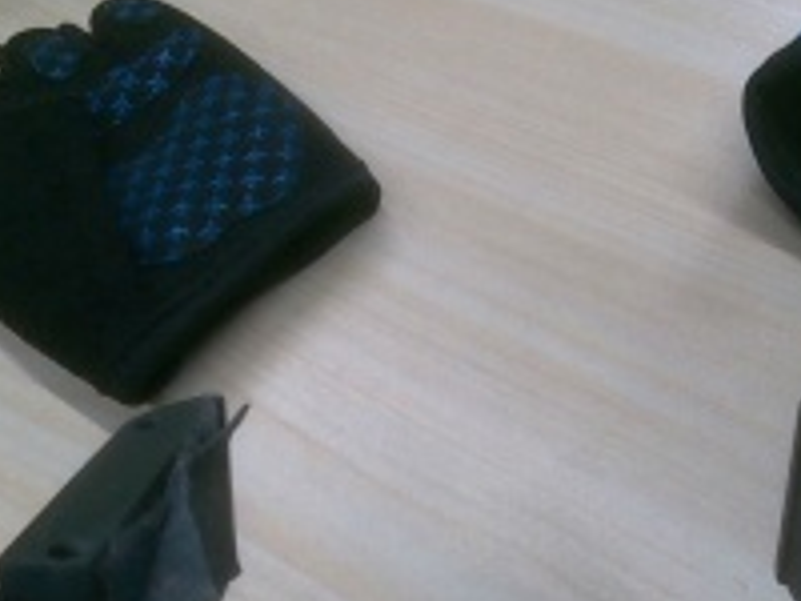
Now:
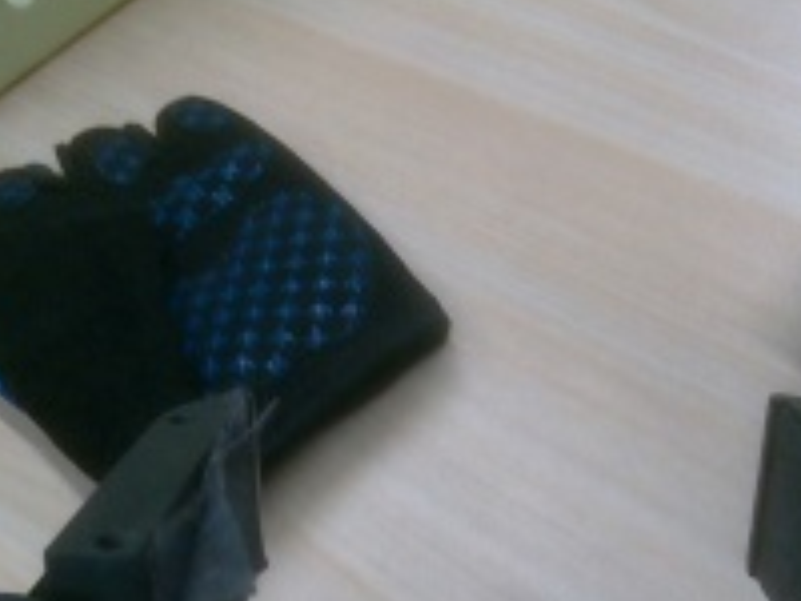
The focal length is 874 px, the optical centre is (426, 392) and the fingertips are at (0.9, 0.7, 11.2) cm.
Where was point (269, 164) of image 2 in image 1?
[201, 50]
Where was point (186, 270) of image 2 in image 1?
[122, 152]
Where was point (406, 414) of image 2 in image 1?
[340, 277]
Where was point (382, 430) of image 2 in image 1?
[317, 293]
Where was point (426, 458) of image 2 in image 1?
[360, 316]
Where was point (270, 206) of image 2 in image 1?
[203, 88]
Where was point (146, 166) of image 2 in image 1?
[81, 61]
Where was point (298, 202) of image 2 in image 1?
[230, 83]
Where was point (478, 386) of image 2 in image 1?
[409, 247]
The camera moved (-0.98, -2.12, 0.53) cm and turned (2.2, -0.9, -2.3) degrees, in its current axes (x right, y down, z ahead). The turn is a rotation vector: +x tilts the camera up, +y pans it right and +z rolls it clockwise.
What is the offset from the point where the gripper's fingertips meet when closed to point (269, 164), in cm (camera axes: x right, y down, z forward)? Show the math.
Match in image 1: (201, 50)
Lens distortion: small
Without the rotation = (201, 50) rotated by (-2.2, 0.9, 2.3) degrees = (232, 81)
Disparity in y = 81 - 164 = -83 px
Pixels from centre = 81 - 392 = -311 px
Depth = (focal length · move down - pixels from centre · move ahead) / disparity = (874 · (-2.12) - (-311) · 0.53) / (-83) = (-1852.88 - (-164.83)) / (-83) = -1688.05 / (-83) = 20.3 cm
Right of the camera = (x - centre x) · depth / focal length = (269 - 426) · 20.3 / 874 = -3.6 cm
Down from the camera = (y - centre y) · depth / focal length = (164 - 392) · 20.3 / 874 = -5.3 cm
From the fingertips = (right, down, depth) - fingertips = (-3.6, -5.3, 20.3) - (0.9, 0.7, 11.2) = (-4.5, -6.0, 9.1) cm
Between the fingers? no
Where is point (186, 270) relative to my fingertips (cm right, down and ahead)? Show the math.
Match in image 1: (122, 152)
Lens distortion: small
Without the rotation = (122, 152) rotated by (-2.2, 0.9, 2.3) degrees = (149, 177)
Disparity in y = 177 - 270 = -93 px
Pixels from centre = 177 - 392 = -215 px
Depth = (focal length · move down - pixels from centre · move ahead) / disparity = (874 · (-2.12) - (-215) · 0.53) / (-93) = (-1852.88 - (-113.95)) / (-93) = -1738.93 / (-93) = 18.7 cm
Right of the camera = (x - centre x) · depth / focal length = (186 - 426) · 18.7 / 874 = -5.1 cm
Down from the camera = (y - centre y) · depth / focal length = (270 - 392) · 18.7 / 874 = -2.6 cm
From the fingertips = (right, down, depth) - fingertips = (-5.1, -2.6, 18.7) - (0.9, 0.7, 11.2) = (-6.0, -3.3, 7.5) cm
Between the fingers? no
